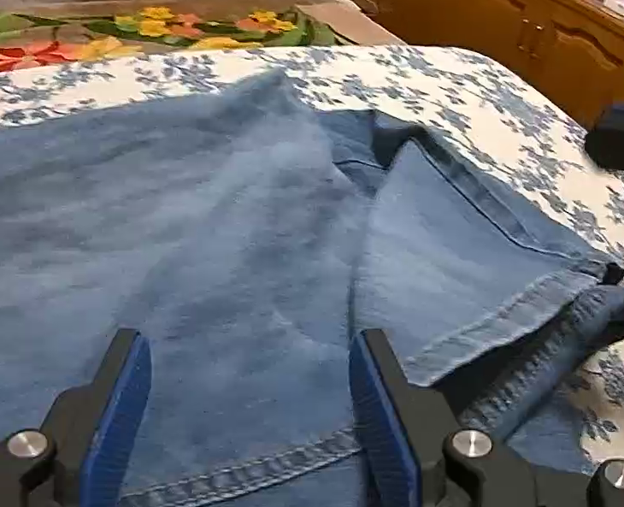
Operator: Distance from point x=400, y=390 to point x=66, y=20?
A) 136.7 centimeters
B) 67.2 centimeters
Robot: A)
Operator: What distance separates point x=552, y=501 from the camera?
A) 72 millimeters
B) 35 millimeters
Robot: A)
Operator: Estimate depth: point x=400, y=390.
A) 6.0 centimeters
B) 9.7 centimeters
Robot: B)
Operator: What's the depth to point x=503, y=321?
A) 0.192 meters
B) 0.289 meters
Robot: A)
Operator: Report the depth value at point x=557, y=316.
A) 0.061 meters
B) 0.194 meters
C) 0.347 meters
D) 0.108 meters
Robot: B)
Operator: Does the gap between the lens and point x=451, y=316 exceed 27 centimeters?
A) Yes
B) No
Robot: B)
